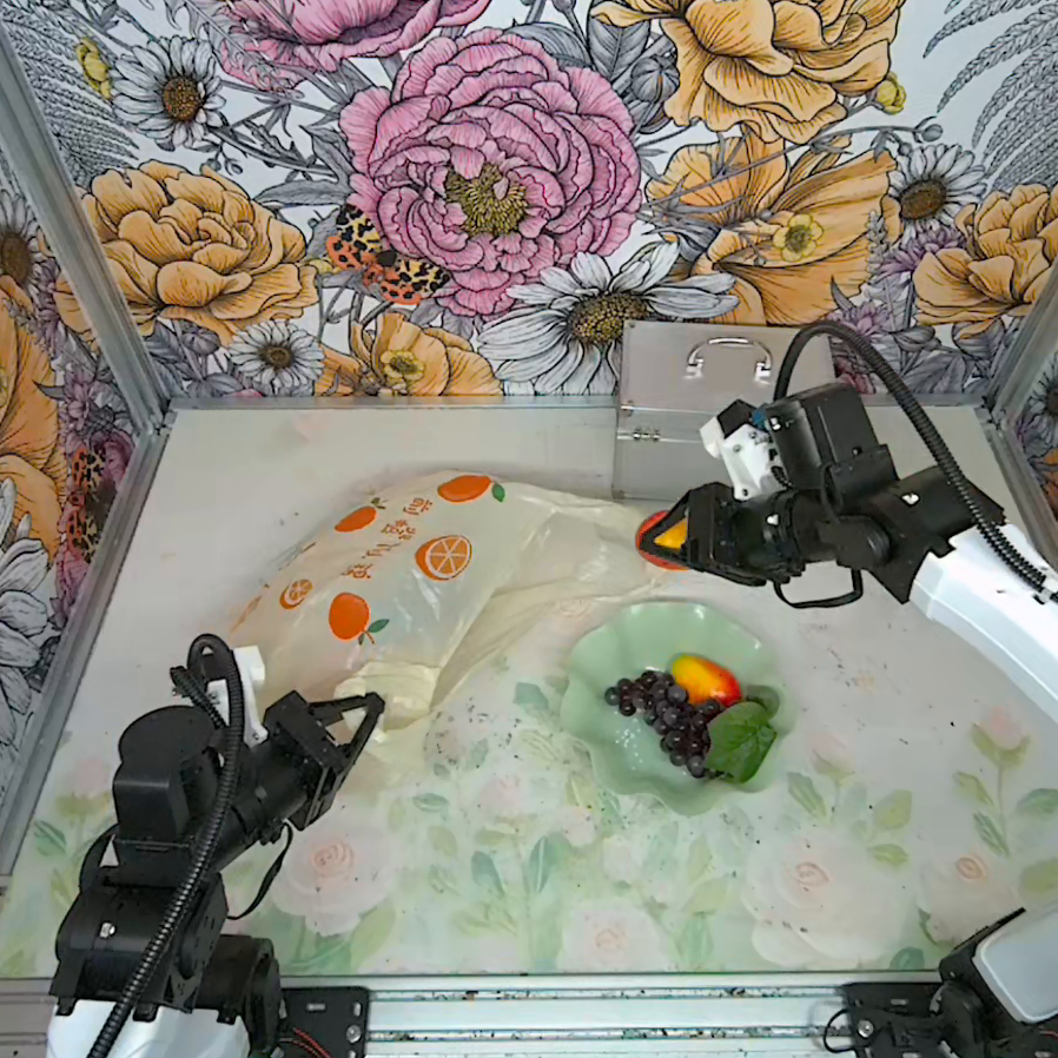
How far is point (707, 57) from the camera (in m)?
0.93
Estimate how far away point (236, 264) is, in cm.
112.1
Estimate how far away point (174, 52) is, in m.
0.92
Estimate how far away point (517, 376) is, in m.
1.26
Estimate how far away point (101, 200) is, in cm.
104.9
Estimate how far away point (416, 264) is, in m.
1.12
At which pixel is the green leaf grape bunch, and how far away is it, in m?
(725, 740), 0.848 m
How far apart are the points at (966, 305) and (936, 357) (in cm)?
9.3
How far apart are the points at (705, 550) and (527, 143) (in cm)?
55.2
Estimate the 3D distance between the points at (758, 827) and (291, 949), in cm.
44.6
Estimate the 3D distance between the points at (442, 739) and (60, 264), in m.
0.71
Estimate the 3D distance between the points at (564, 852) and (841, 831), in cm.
27.0
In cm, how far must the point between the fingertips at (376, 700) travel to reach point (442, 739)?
20.1
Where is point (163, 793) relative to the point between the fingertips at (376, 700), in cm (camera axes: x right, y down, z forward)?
-8.9, 0.5, -21.2
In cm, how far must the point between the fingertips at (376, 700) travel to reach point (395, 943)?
23.6
